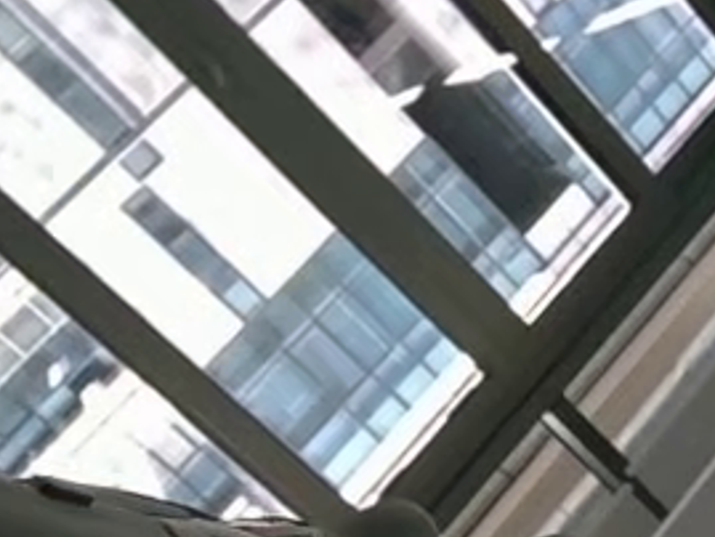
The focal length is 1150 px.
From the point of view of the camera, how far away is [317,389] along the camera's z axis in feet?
10.304

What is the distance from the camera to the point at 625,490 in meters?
3.344

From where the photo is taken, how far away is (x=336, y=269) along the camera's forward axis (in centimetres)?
313.9

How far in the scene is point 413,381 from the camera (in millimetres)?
3197

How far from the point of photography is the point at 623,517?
335.0 centimetres

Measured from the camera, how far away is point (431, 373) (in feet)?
10.536

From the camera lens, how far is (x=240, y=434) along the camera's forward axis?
307.4 centimetres

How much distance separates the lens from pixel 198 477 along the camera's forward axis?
10.171 ft

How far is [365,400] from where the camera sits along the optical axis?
3.172 metres
